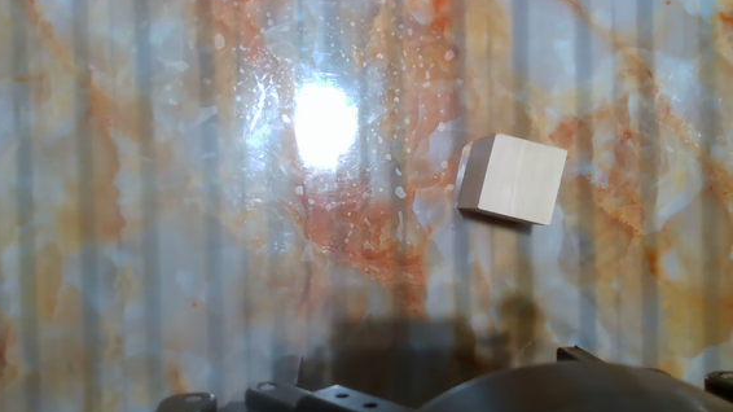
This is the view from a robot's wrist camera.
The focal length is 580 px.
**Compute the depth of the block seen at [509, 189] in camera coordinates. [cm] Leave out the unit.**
37.8

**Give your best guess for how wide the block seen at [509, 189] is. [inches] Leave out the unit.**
2.5

